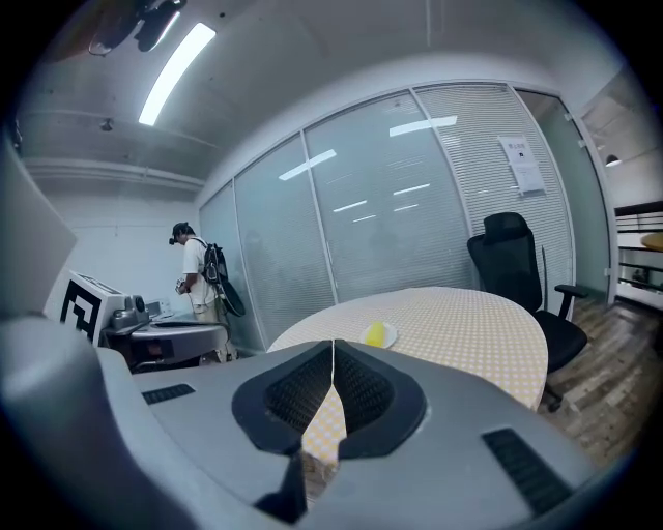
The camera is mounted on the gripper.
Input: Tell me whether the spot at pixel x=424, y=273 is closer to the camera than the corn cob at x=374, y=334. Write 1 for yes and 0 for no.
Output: 0
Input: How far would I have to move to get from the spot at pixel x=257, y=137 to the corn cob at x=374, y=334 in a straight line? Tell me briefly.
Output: Straight line: 2.262 m.
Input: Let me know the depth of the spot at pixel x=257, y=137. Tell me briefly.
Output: Looks like 1.463 m.
